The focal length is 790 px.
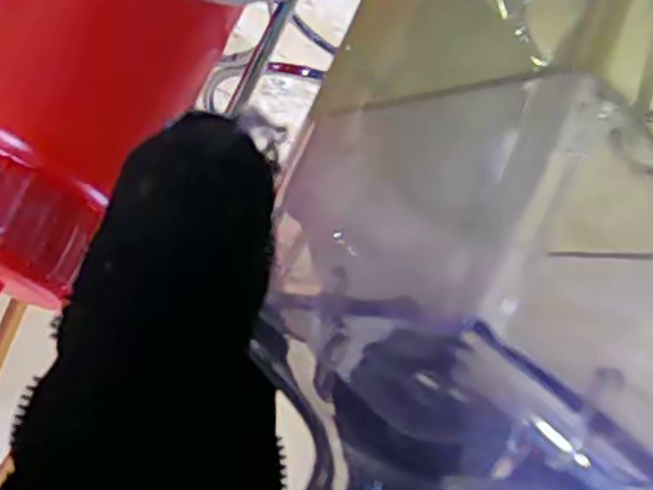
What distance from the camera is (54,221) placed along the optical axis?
0.118 m

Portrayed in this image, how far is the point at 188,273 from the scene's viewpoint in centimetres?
8.2

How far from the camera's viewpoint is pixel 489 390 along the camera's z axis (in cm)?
9.0

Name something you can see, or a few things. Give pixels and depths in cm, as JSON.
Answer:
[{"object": "ribbed red cap", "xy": [3, 208], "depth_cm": 11.4}]

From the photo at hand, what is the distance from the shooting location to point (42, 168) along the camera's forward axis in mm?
115

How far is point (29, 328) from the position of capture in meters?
0.374
